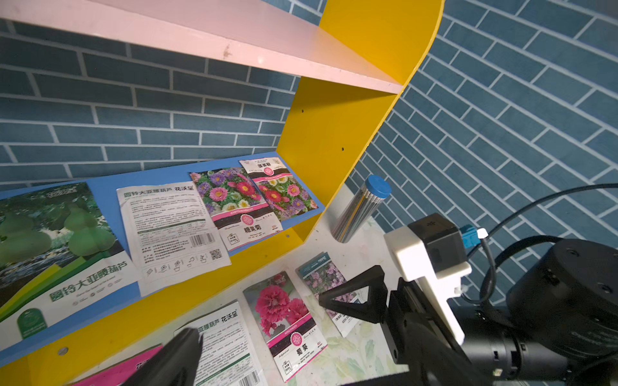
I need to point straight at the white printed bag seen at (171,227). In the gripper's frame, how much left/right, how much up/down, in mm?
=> The in-plane displacement from the gripper axis to the white printed bag seen at (171,227) amounts to 192 mm left and 81 mm down.
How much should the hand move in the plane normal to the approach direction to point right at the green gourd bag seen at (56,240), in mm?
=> The sideways and vertical offset from the gripper's axis to the green gourd bag seen at (56,240) is 287 mm left and 58 mm down.
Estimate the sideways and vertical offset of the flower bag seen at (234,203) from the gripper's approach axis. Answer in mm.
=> To line the gripper up with the flower bag seen at (234,203) in its own frame, it should move 122 mm left and 85 mm down.
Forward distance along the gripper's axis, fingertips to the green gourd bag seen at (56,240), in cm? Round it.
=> 15 cm from the fingertips.
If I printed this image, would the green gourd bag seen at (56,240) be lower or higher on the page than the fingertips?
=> The green gourd bag seen at (56,240) is higher in the image.
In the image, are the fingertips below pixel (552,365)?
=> No.
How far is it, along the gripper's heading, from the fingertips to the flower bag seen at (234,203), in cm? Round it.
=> 29 cm ahead.
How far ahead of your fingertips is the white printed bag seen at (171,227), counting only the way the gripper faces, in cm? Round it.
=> About 21 cm.
